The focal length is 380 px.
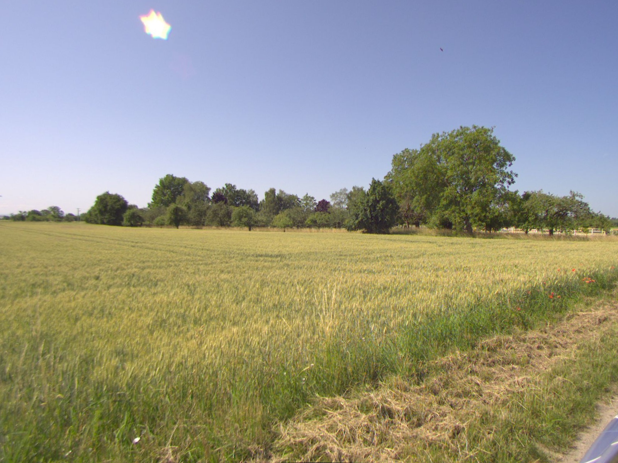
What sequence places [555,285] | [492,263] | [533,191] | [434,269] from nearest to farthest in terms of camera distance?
1. [555,285]
2. [434,269]
3. [492,263]
4. [533,191]

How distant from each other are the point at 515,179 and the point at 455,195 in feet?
31.3

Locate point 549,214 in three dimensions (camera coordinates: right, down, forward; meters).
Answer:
(30.95, -2.12, 48.48)

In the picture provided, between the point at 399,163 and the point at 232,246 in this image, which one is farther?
the point at 399,163

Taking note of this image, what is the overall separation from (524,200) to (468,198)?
6374mm

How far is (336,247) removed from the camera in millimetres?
23305

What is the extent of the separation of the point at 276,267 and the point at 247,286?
365 centimetres

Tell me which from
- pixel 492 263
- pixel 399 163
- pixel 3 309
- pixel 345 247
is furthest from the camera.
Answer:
pixel 399 163

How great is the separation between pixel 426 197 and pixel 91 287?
2043 inches

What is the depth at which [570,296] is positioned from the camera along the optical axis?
25.3ft

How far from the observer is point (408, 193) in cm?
6141

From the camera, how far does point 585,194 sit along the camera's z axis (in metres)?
42.4

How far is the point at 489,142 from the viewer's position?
1870 inches

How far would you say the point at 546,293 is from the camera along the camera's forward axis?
6898 mm

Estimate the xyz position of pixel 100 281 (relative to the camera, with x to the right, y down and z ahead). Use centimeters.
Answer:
(-482, 112, 902)

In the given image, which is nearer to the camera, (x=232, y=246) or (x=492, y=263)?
(x=492, y=263)

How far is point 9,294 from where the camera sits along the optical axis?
8113 mm

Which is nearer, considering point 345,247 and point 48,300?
point 48,300

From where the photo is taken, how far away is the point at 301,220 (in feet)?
251

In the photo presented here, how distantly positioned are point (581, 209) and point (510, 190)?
812 centimetres

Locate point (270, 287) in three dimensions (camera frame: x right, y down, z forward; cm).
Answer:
(-77, 110, 788)

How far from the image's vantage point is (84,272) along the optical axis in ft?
33.1

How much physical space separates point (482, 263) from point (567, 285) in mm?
3711
